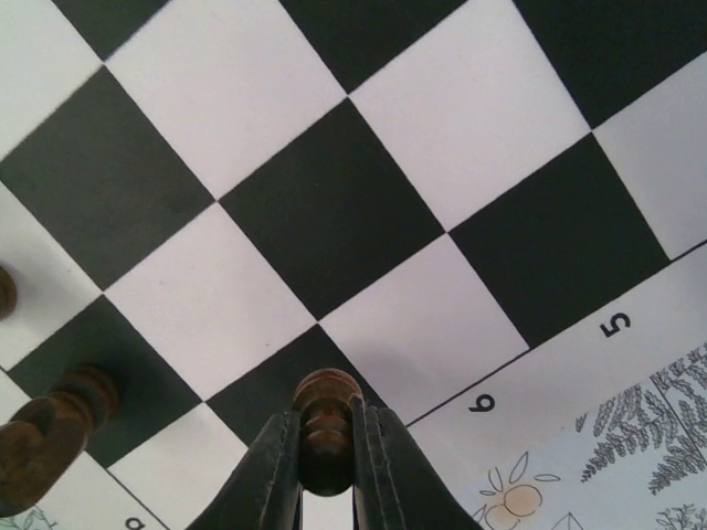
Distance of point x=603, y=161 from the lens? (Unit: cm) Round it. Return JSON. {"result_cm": 11}
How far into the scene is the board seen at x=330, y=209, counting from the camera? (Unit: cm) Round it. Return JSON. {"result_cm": 11}
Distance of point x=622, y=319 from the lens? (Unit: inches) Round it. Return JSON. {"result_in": 5}
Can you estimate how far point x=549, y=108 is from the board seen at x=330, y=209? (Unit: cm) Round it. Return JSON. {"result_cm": 5}
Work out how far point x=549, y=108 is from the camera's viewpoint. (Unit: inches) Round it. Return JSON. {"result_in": 4}
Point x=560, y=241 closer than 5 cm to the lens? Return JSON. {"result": false}
